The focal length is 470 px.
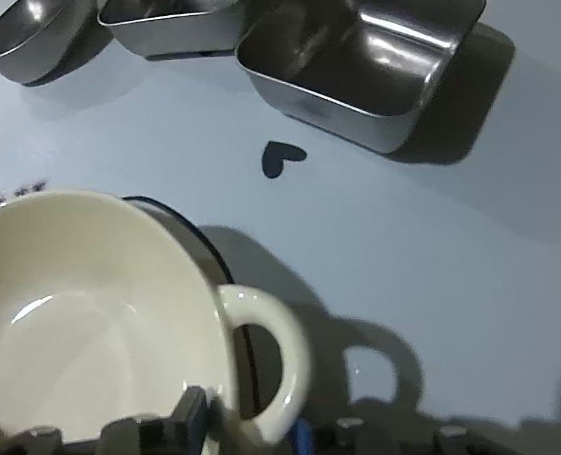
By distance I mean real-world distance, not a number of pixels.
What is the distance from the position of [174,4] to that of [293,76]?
0.144 metres

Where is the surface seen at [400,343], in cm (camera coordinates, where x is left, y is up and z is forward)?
(-5.4, -5.1, 20.2)

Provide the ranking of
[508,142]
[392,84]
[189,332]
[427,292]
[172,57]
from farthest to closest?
[172,57]
[392,84]
[508,142]
[427,292]
[189,332]

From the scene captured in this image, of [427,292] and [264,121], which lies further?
[264,121]

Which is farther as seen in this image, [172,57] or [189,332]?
[172,57]

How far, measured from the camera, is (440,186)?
0.773 ft

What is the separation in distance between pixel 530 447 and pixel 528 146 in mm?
161

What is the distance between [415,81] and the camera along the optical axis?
27.0cm

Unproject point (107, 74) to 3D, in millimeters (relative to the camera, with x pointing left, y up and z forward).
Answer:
(125, 117, 319)

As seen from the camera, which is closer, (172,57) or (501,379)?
(501,379)

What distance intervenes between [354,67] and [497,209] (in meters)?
0.125

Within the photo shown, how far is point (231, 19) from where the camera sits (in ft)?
0.907

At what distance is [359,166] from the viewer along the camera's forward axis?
0.248 metres

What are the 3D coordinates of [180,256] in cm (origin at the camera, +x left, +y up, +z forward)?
(3.5, -1.0, 16.2)

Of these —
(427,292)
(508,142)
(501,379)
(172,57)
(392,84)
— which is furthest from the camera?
(172,57)

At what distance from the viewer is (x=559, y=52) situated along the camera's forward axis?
10.64 inches

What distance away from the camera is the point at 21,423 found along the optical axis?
0.548ft

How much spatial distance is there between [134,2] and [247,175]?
0.181 meters

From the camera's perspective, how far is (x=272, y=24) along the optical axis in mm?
256

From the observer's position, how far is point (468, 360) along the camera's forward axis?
193 mm

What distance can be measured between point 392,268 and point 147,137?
167 millimetres

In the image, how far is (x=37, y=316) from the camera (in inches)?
7.45

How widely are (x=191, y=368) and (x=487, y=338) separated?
0.133m
